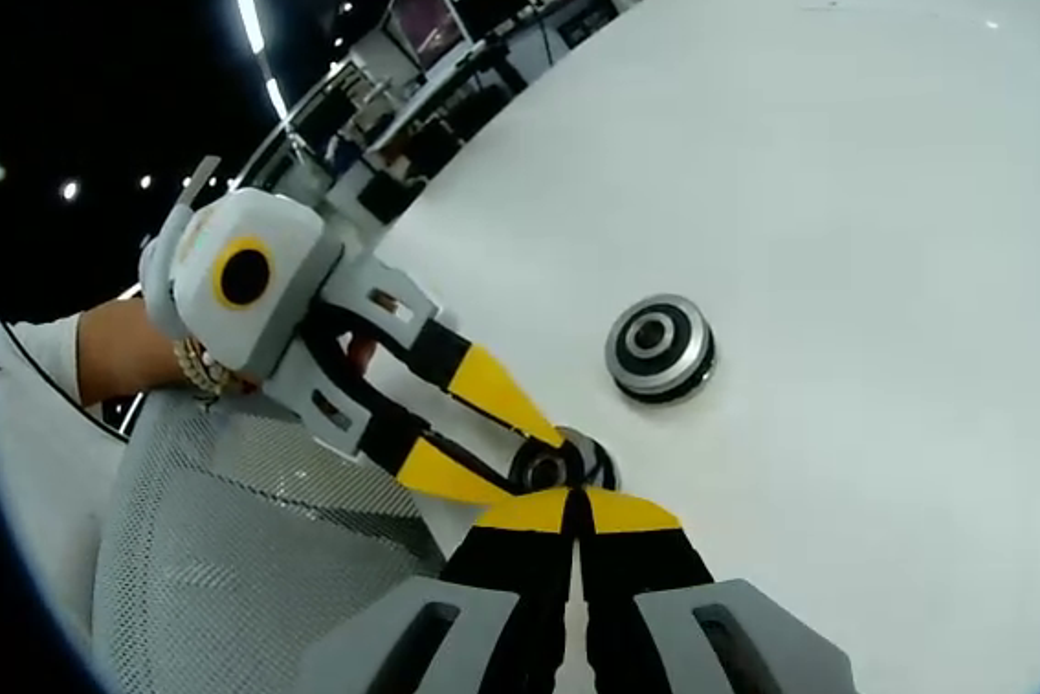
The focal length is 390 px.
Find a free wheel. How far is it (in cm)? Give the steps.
Pixel: (663, 346)
Opposite edges: (610, 374), (708, 325)
Size in pixels = √((708 - 610)² + (374 - 325)²) = 110 px
True size ≈ 4.2 cm
Distance = focal length × true size / size in pixels = 390 × 4.2 / 110 = 14.9 cm
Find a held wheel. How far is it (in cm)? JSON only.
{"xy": [571, 465], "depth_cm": 13.2}
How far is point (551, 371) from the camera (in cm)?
19.3
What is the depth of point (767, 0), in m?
0.37
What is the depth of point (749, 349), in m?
0.14
